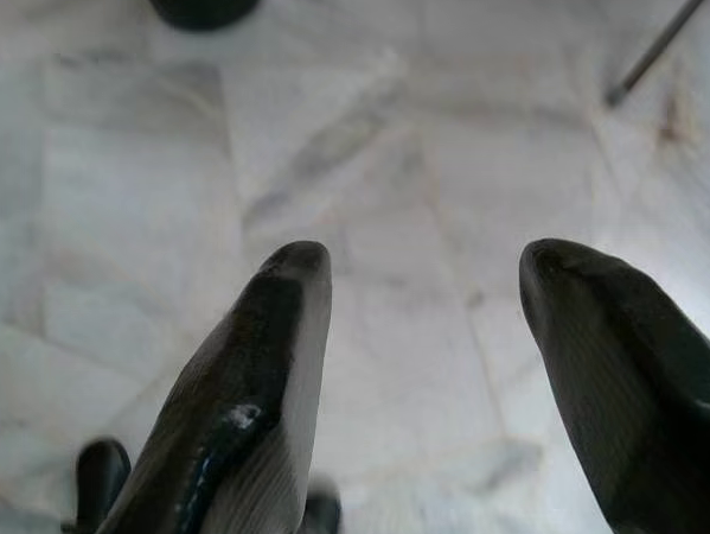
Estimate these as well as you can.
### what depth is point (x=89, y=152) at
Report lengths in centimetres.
approx. 84.0 centimetres

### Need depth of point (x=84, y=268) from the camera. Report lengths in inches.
approx. 31.3 inches

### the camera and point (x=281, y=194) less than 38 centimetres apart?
no

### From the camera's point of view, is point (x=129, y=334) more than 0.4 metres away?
yes

